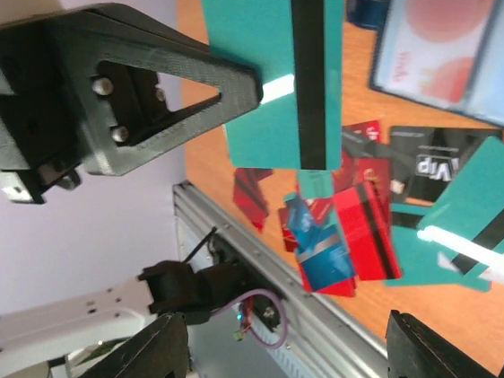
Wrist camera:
To be in line with the black card at (x=441, y=151), the fingertips should slide 10.6 cm to the right.
The remaining forward travel before the fingers are even with the black card at (x=441, y=151) is 16.4 cm.
